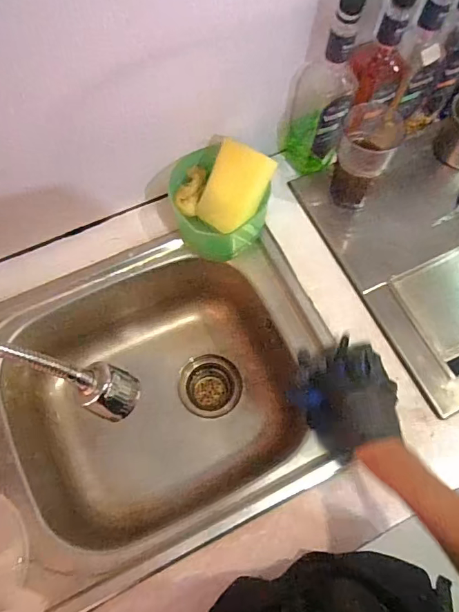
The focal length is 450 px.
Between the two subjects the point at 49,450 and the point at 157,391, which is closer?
the point at 49,450

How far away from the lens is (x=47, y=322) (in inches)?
27.08

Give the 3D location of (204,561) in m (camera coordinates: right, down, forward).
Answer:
(-0.031, 0.315, 0.546)

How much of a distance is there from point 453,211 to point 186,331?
1.628ft

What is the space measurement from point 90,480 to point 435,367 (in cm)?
56.6

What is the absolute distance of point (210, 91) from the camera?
73.3 cm

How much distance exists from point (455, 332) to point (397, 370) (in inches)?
4.87

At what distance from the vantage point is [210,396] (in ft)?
2.78

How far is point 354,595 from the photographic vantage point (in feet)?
1.49

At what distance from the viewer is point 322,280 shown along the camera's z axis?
0.71m

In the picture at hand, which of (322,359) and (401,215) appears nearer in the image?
(322,359)

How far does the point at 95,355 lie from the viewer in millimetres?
767

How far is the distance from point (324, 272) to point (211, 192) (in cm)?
21.4

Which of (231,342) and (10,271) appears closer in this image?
(10,271)

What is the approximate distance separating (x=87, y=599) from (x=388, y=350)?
1.679 feet

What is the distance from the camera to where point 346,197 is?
2.403 ft

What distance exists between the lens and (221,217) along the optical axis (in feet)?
2.23

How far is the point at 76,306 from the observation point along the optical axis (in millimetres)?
710

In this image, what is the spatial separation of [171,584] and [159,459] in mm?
251

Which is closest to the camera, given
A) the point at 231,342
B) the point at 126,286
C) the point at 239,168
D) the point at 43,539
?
the point at 43,539

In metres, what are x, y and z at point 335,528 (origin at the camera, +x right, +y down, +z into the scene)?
(0.135, 0.285, 0.566)

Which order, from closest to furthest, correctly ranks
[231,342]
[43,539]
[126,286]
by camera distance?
[43,539], [126,286], [231,342]

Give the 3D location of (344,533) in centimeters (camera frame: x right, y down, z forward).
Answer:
(14.7, 29.0, 56.2)
